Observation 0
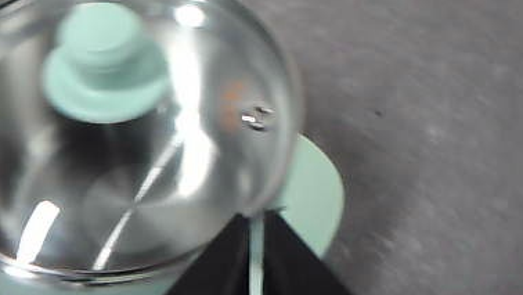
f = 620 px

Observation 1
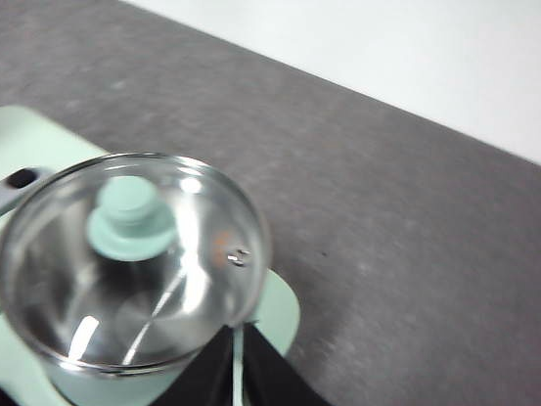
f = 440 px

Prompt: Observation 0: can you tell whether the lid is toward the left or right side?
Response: left

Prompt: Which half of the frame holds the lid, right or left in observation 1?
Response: left

